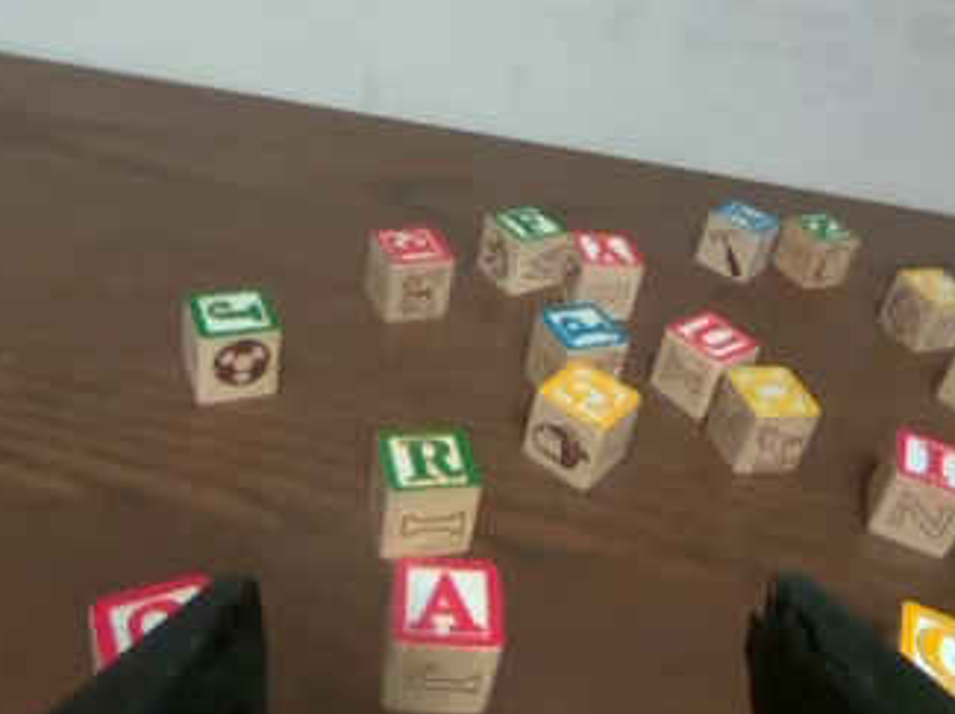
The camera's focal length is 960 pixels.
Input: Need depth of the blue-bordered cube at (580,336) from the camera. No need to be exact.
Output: 384 mm.
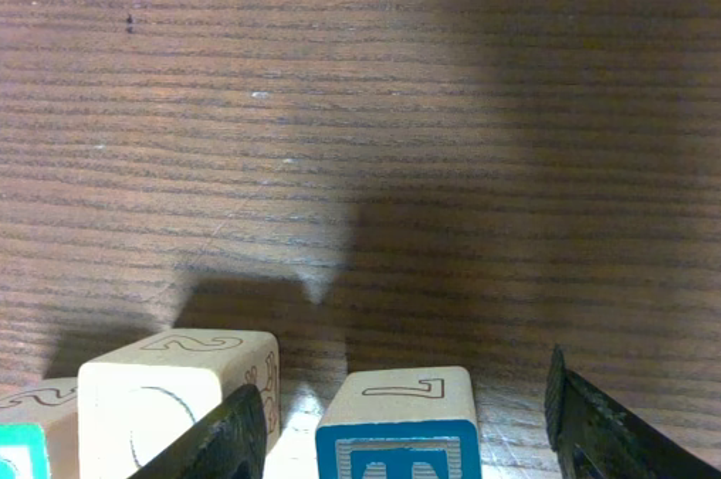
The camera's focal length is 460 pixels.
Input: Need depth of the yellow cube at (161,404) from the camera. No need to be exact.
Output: 88 mm.
